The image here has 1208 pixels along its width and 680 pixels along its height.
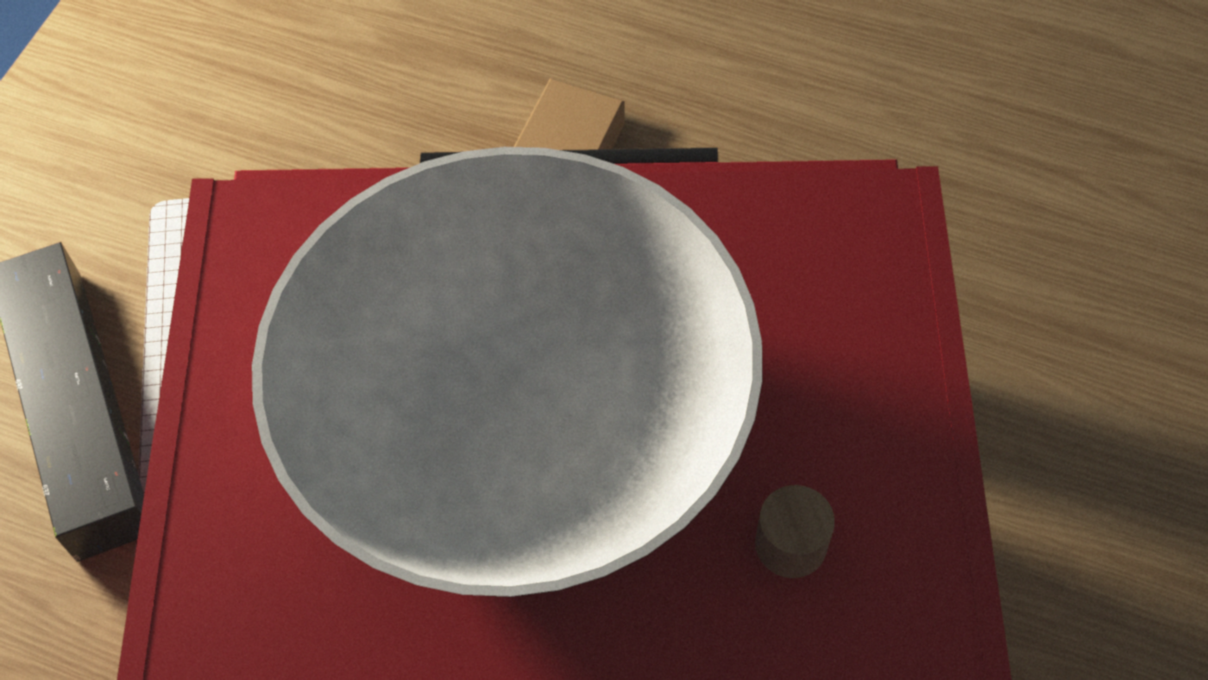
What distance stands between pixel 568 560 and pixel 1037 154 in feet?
1.83

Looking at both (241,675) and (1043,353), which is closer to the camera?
(241,675)

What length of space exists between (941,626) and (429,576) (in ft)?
0.52

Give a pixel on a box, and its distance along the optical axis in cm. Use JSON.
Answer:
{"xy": [69, 404], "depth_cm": 79.6}

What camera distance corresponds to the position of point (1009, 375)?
837mm

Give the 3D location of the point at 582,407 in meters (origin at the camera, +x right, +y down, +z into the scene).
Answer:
(-0.007, 0.022, 0.499)

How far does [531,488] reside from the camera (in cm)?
48.5

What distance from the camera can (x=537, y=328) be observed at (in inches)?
20.23

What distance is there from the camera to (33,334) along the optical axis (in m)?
0.82

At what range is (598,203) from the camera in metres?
0.51

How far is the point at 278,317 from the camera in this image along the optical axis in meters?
0.47

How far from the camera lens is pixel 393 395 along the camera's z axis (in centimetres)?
50.1

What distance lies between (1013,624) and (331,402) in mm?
425

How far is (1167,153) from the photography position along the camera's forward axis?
908mm

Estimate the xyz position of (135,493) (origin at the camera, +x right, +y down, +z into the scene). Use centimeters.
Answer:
(-24.0, 7.9, 78.1)

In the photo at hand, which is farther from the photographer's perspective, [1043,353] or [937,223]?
[1043,353]

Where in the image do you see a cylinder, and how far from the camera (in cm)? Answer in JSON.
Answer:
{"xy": [794, 531], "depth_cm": 45.9}

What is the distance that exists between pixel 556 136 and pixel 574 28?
0.351ft
